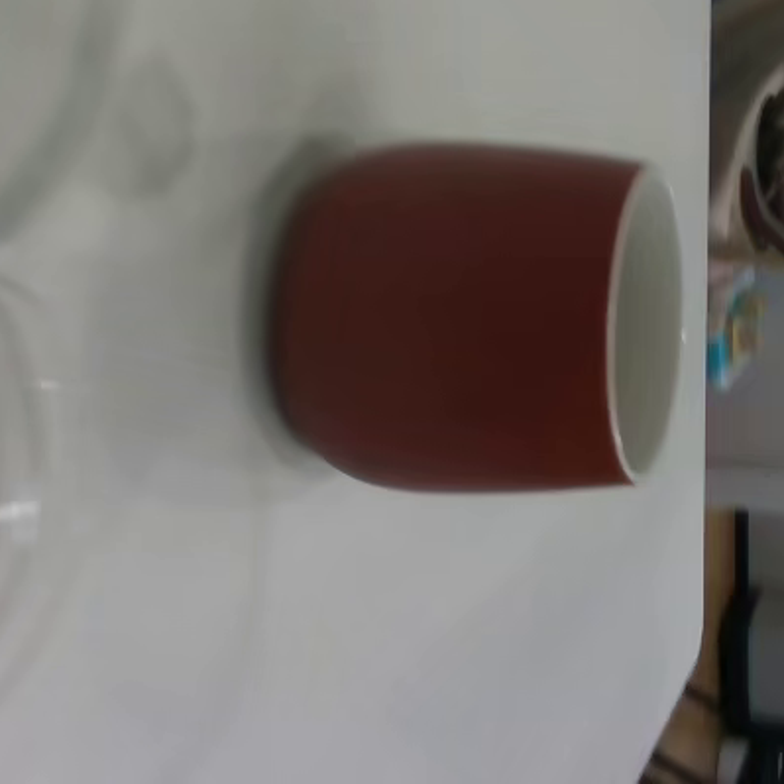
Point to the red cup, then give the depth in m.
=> <443, 315>, 0.27 metres
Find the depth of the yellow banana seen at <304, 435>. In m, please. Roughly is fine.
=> I can't see the yellow banana here.
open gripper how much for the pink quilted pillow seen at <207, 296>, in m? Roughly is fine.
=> I can't answer that: there isn't a pink quilted pillow in the photo.
